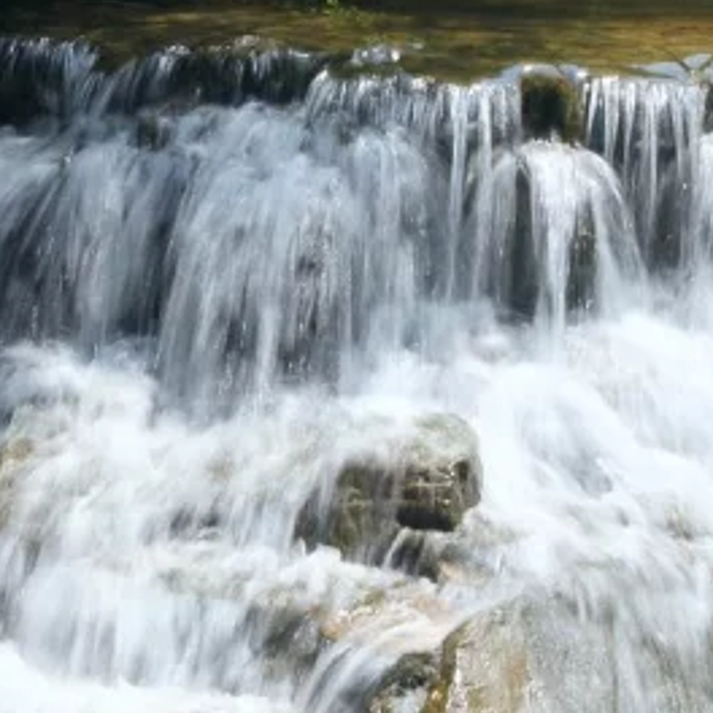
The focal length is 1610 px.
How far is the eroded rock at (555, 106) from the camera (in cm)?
645.7
